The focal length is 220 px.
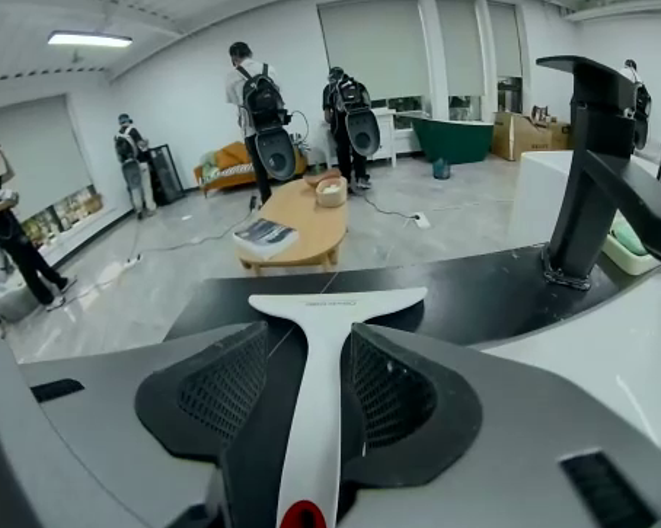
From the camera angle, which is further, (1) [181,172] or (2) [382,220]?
(1) [181,172]

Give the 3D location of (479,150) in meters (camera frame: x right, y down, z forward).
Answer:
(2.031, -1.396, 2.418)

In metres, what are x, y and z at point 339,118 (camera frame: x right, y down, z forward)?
(0.131, -1.487, 1.963)

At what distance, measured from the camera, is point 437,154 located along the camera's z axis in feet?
8.284

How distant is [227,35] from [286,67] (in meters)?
1.073

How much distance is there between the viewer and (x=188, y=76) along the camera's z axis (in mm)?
2218

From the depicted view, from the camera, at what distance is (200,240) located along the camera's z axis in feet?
6.410

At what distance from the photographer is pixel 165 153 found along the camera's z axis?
283.7 cm

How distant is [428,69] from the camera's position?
7.840 feet

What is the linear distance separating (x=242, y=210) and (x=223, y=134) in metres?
1.668

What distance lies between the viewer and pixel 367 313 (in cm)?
16.9

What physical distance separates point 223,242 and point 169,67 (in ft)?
10.834

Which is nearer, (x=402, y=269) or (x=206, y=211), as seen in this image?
(x=402, y=269)

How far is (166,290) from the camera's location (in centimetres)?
142.4

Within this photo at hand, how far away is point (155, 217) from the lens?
2763mm

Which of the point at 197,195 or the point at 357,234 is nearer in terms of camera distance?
the point at 357,234

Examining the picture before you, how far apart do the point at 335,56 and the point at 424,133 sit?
172.4cm

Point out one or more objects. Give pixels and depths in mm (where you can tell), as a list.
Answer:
- squeegee (323, 415)
- black counter (491, 285): 188 mm
- white sink (657, 357)
